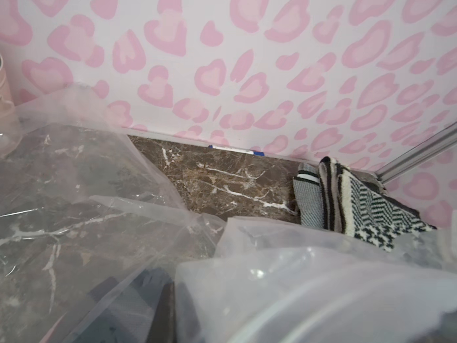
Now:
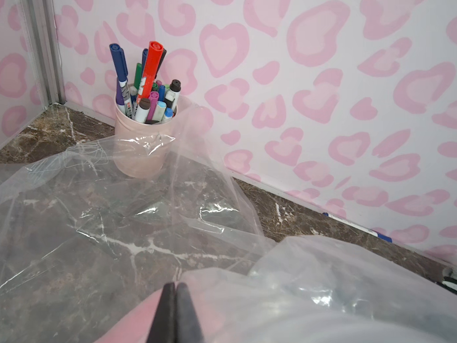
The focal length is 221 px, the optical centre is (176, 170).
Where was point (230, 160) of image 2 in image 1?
[109, 115]
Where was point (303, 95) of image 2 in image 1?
[153, 26]
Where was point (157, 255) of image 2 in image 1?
[26, 240]
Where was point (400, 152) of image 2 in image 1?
[251, 73]
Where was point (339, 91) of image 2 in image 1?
[184, 17]
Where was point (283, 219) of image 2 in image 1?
[171, 162]
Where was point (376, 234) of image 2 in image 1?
[252, 152]
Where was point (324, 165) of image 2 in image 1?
[197, 100]
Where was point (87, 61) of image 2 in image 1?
out of view
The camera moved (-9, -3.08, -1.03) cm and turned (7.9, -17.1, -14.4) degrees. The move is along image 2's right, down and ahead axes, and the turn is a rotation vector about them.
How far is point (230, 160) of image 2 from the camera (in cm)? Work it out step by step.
Match in image 1: (109, 115)
Lens distortion: small
Corrected for the turn = (109, 115) rotated by (-7.9, 17.1, 14.4) degrees = (188, 142)
Parallax in x = 188 - 230 = -42 px
Pixels from centre = 188 - 176 = 12 px
Depth = (focal length * move right - pixels from centre * move ahead) / parallax = (221 * (-9) - 12 * (-1.03)) / (-42) = (-1989 - (-12.36)) / (-42) = -1976.64 / (-42) = 47.1 cm
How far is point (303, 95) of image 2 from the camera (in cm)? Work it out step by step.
Match in image 1: (153, 26)
Lens distortion: small, but non-square pixels can throw off triangulation
Depth by eye: about 34.5 cm
